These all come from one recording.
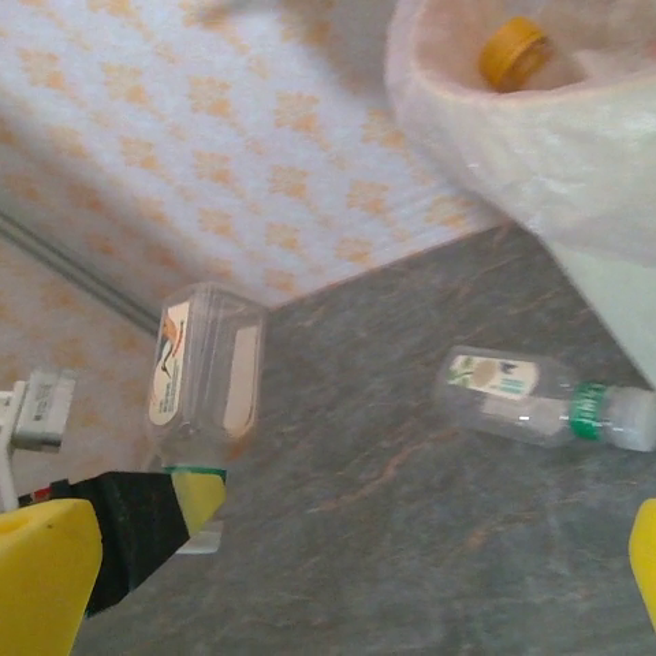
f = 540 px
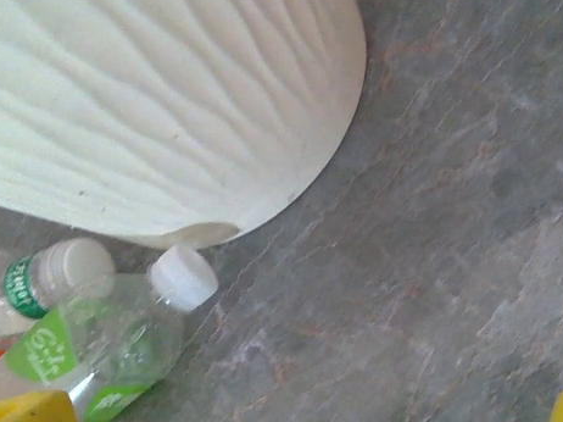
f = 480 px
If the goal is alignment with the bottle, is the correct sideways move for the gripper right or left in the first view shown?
Right.

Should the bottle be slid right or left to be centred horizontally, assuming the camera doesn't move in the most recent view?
Right.

